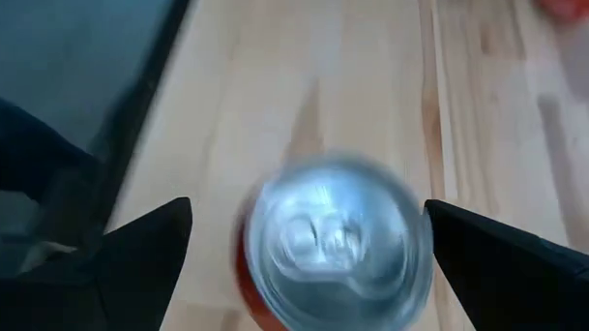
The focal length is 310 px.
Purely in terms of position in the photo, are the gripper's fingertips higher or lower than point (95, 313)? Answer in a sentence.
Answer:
In the photo, the gripper's fingertips appear higher than point (95, 313).
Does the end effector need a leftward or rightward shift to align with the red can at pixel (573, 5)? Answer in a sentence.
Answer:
To reach the red can at pixel (573, 5), the hand has to go right.
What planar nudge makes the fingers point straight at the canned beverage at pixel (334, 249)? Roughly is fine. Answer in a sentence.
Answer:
Pointing the fingers straight at the canned beverage at pixel (334, 249) calls for a shift of 1 cm to the right and 1 cm down.
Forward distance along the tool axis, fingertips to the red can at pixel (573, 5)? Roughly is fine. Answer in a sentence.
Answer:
The axial distance from the jaws to the red can at pixel (573, 5) is 23 cm.
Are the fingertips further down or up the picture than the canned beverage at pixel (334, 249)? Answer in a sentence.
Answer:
The fingertips are further up in the picture.
